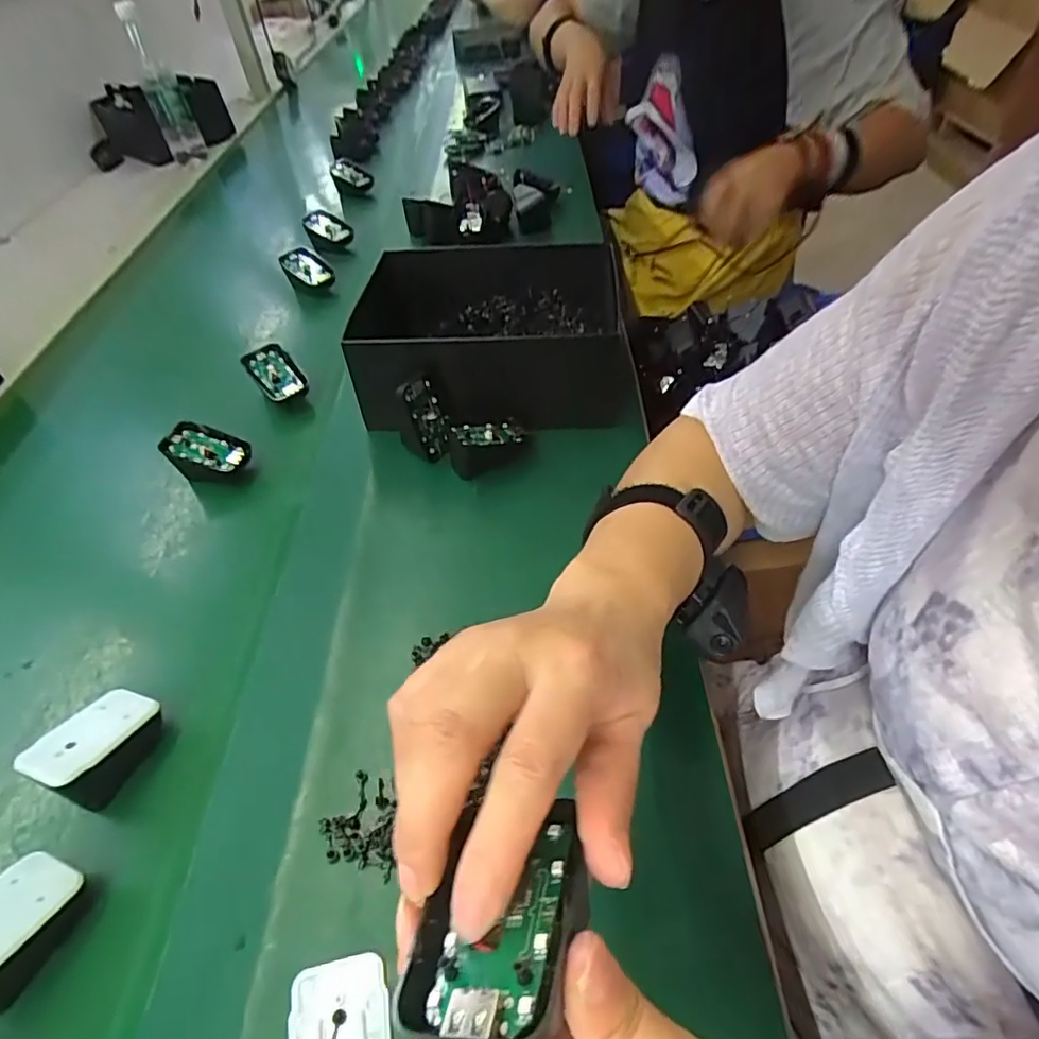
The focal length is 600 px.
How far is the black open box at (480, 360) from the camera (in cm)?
57.9
